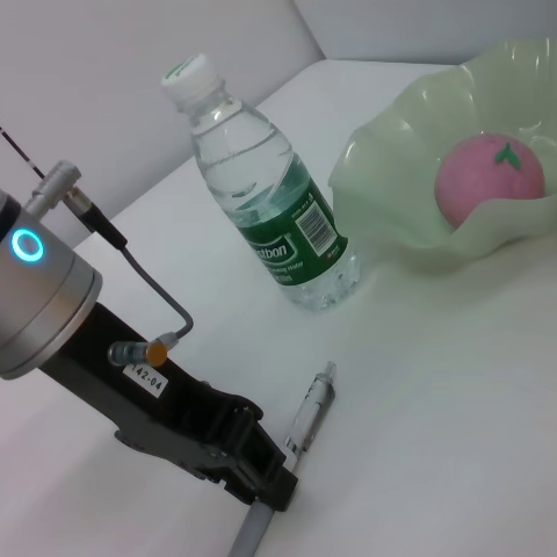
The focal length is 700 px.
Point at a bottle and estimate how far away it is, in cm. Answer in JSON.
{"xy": [258, 180], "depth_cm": 42.2}
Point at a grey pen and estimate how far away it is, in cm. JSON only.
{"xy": [315, 406], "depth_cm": 40.3}
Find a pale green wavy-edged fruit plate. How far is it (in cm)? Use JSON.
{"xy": [526, 89], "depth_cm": 51.3}
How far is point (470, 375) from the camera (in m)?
0.373
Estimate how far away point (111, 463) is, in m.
0.465
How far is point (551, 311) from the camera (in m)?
0.380
